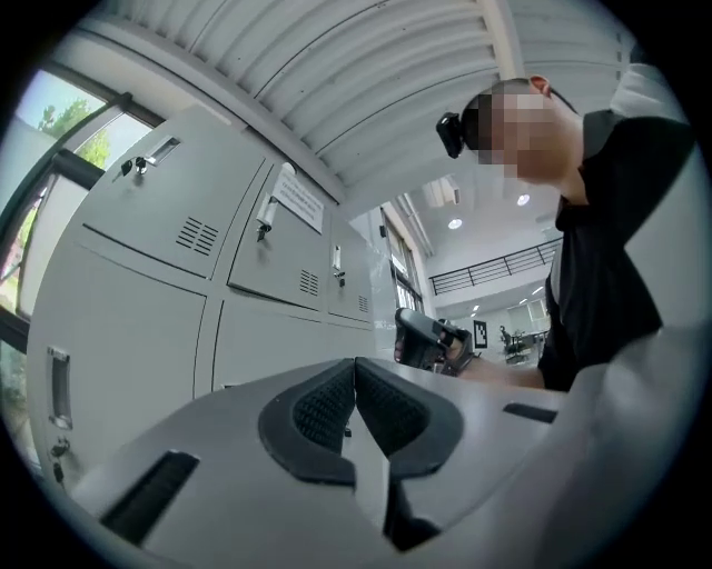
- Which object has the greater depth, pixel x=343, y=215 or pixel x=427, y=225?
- Pixel x=427, y=225, I'd say.
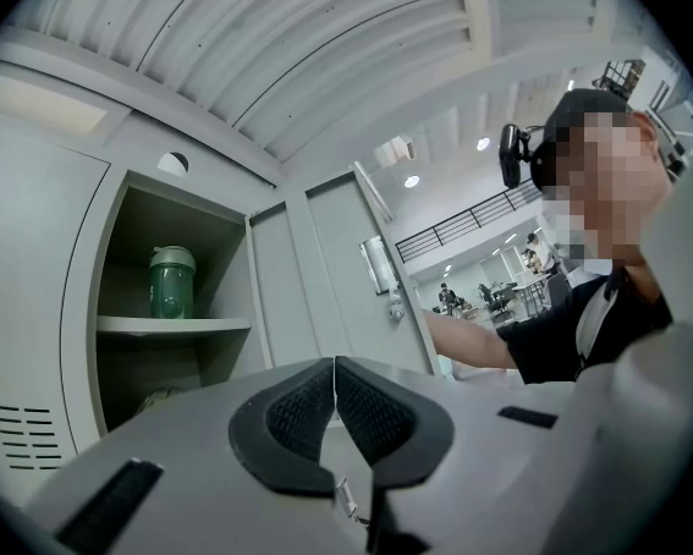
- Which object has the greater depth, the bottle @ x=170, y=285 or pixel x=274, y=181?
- Pixel x=274, y=181, I'd say.
